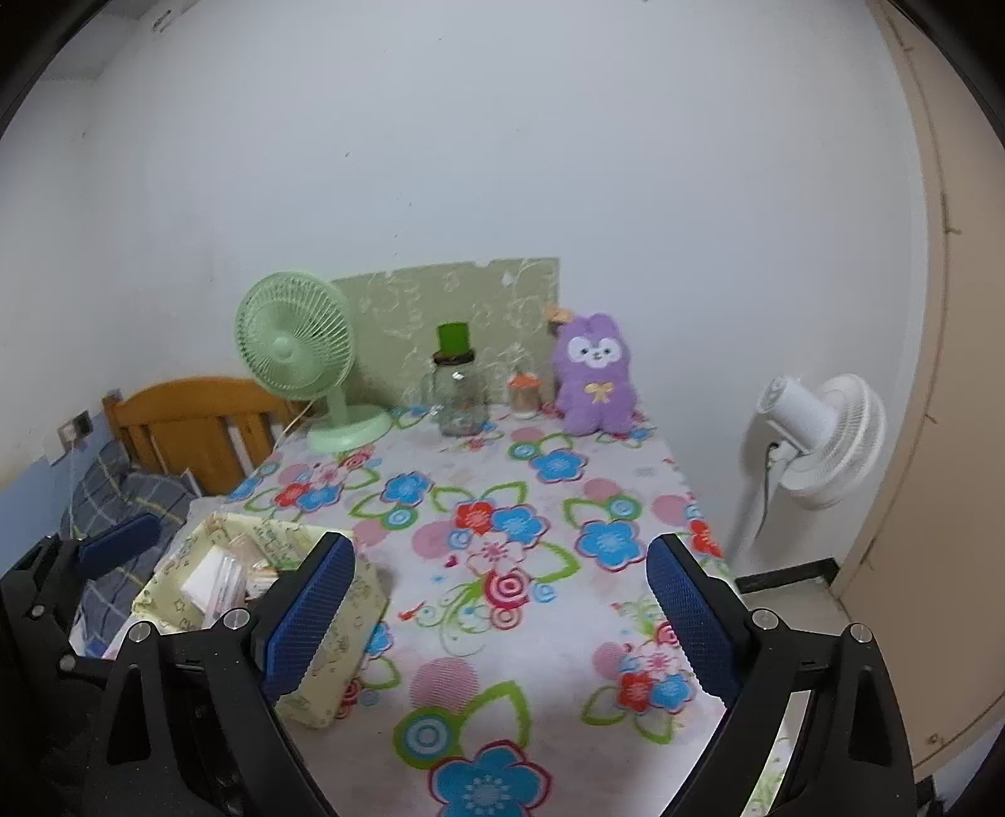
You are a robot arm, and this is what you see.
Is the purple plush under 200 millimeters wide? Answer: Yes.
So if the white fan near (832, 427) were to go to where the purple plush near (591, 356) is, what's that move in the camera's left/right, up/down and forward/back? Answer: Left by 474 millimeters; up by 118 millimeters; forward by 99 millimeters.
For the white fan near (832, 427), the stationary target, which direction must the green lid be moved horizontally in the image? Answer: Right.
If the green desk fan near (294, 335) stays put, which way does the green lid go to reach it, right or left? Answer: Left.
